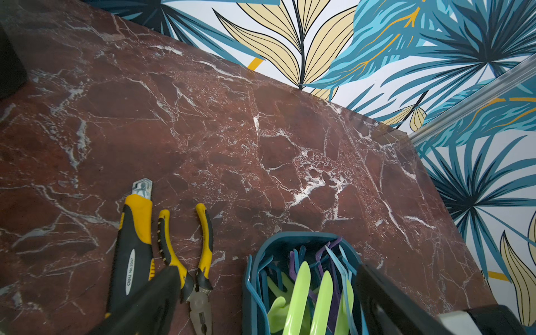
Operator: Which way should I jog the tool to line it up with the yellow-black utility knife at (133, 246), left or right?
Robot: Left
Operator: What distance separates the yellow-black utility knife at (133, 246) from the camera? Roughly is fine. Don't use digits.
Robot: Nineteen centimetres
